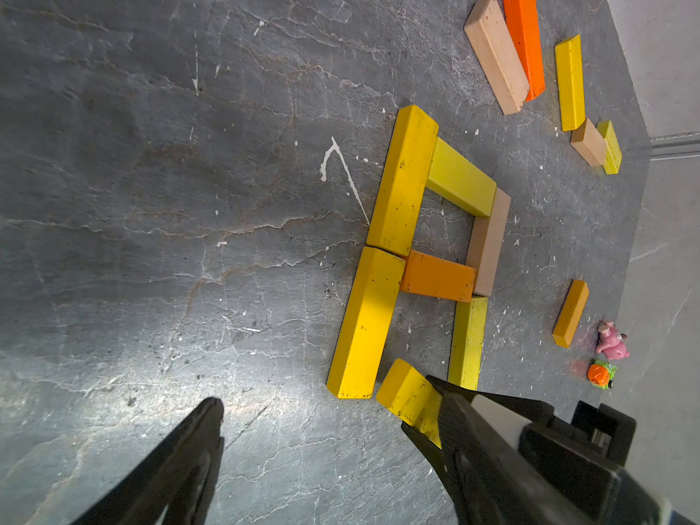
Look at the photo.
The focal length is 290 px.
[INFO] sensor-to-spot at pixel (127, 348) distance (mm): 123
[INFO] the spot at pixel (572, 317) observed depth (mm): 423
[INFO] the spot at pixel (387, 254)/the spot at pixel (21, 414) farther from lens: spot at pixel (387, 254)
[INFO] the spot at pixel (483, 56) observed depth (mm): 243
